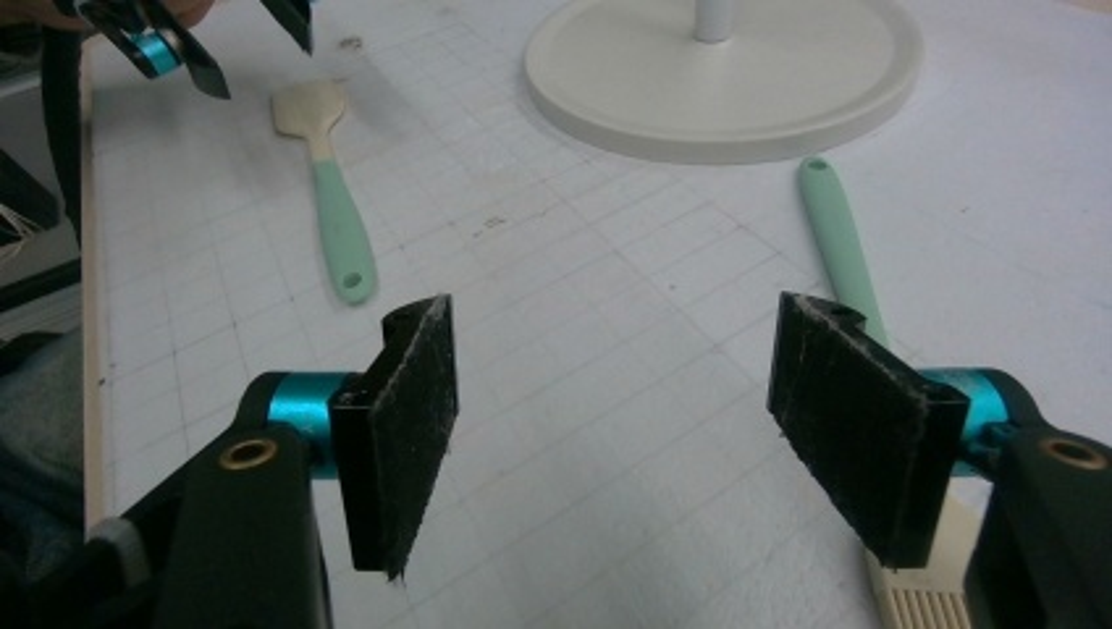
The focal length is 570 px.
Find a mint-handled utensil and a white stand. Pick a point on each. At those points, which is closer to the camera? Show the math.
Mint-handled utensil: at (308, 106), depth ≈ 33.4 cm
White stand: at (761, 85), depth ≈ 27.0 cm
Comparison: 27.0 < 33.4
Closer to the camera: white stand
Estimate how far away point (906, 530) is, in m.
0.072
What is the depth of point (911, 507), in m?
0.070
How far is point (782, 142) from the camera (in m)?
0.242
